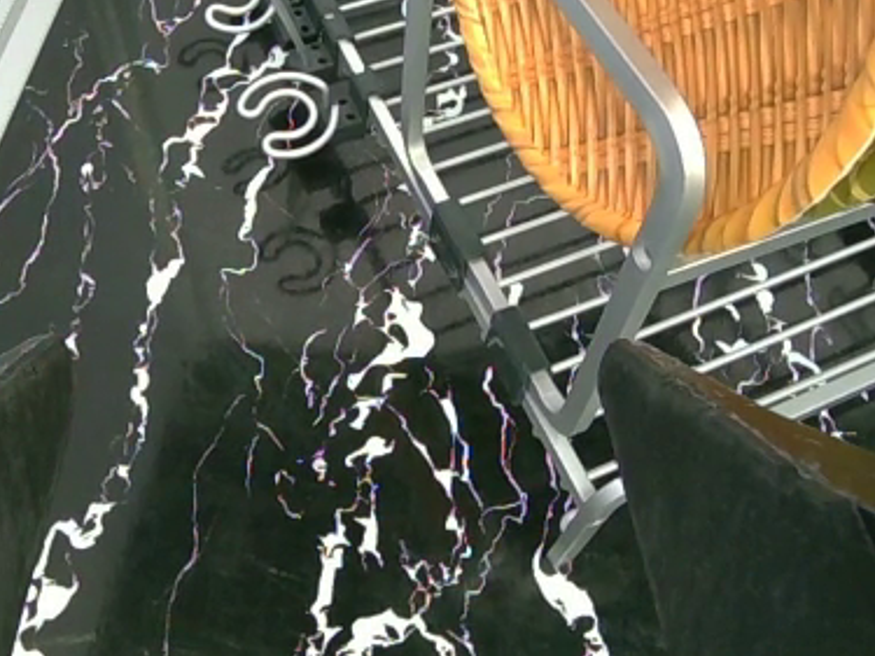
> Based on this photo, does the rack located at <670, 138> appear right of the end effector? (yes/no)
yes
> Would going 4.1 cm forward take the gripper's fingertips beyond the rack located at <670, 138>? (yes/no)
no
